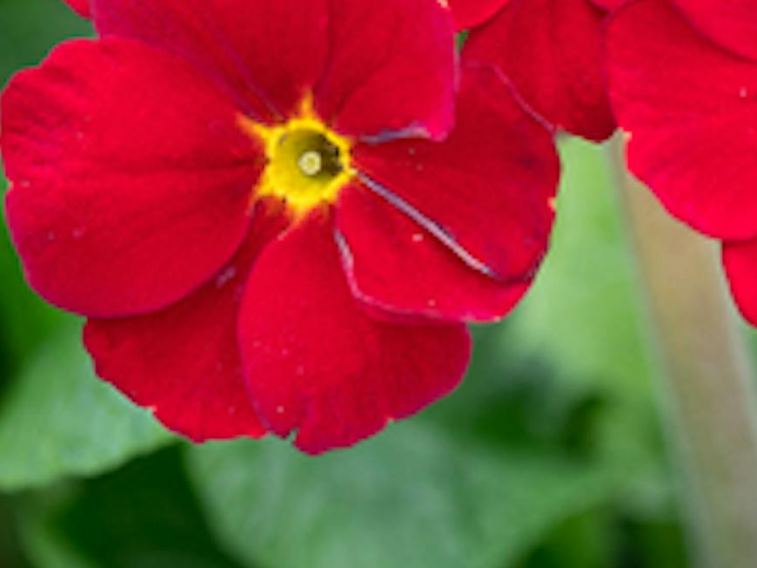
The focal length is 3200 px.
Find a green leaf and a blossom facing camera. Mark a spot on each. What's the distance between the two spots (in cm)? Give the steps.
Green leaf: pixel (389, 514), depth ≈ 23.5 cm
Blossom facing camera: pixel (272, 174), depth ≈ 17.2 cm
Gap in the image plane ≈ 3.2 cm
Depth gap = 23.5 - 17.2 = 6.3 cm
Distance = sqrt(gap in the image plane^2 + depth gap^2) = sqrt(3.2^2 + 6.3^2) = 7.1 cm
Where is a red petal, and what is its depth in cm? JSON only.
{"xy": [123, 178], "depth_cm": 16.9}
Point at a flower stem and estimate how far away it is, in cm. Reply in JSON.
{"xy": [714, 418], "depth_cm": 21.4}
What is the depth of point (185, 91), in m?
0.169
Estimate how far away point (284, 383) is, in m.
0.165
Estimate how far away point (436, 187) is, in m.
0.167
